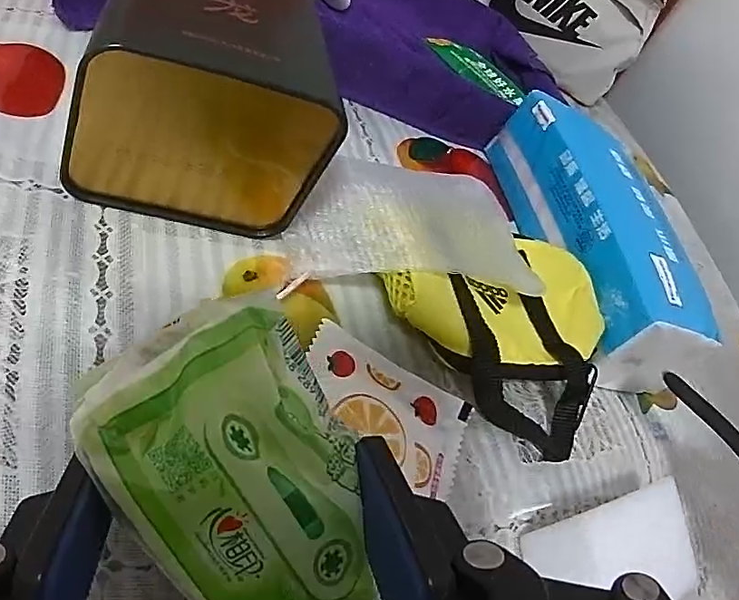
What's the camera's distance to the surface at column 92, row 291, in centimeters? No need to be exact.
Maybe 15 cm.
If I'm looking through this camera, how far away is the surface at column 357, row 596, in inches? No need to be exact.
4 in, roughly.
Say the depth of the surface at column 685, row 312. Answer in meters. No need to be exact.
I'd say 0.23 m.
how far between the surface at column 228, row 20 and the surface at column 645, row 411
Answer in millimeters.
roughly 274 mm
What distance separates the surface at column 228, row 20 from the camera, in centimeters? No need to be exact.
Close to 16 cm.
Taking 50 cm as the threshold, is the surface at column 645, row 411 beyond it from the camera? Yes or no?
No
